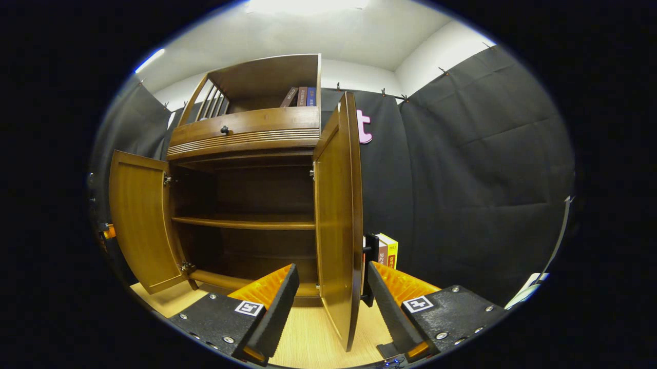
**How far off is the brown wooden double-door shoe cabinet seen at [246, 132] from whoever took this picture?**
about 41.1 cm

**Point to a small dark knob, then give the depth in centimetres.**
[224, 130], 38.4 cm

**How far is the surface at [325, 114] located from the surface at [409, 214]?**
about 96.0 cm

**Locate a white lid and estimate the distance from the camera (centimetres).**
I don't see the white lid anywhere in the frame.

